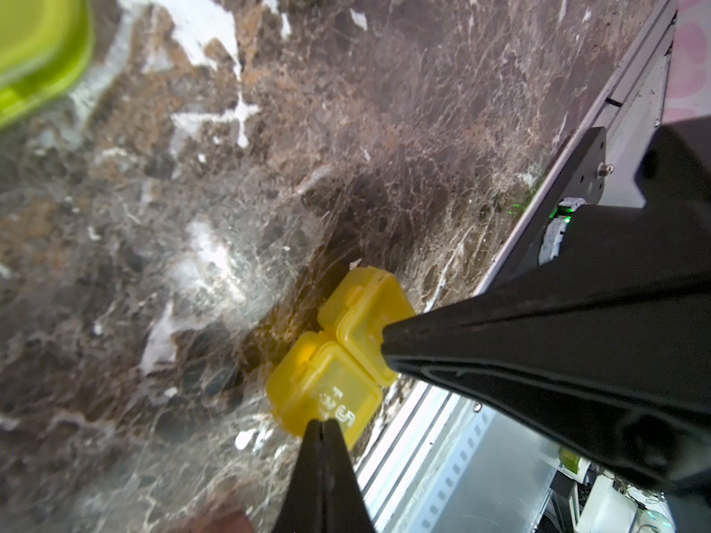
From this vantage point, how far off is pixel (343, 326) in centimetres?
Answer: Pixel (343, 326) has a depth from the camera of 9.8 cm.
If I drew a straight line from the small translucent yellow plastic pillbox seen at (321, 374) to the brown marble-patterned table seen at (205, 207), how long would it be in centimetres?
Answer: The direct distance between the small translucent yellow plastic pillbox seen at (321, 374) and the brown marble-patterned table seen at (205, 207) works out to 5.9 cm.
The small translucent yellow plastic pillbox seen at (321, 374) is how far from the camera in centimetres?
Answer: Along the camera's viewing axis, the small translucent yellow plastic pillbox seen at (321, 374) is 9.4 cm out.
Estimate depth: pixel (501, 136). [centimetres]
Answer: The distance between the camera and pixel (501, 136) comes out to 18.3 cm.
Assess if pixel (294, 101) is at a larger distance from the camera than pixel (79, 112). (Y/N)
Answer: Y
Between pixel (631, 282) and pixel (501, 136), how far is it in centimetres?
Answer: The segment joining pixel (501, 136) and pixel (631, 282) has a length of 13.7 cm.
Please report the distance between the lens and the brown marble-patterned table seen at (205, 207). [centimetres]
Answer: The z-distance from the camera to the brown marble-patterned table seen at (205, 207) is 8.1 cm.
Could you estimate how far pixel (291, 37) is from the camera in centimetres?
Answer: Pixel (291, 37) has a depth from the camera of 8.7 cm.
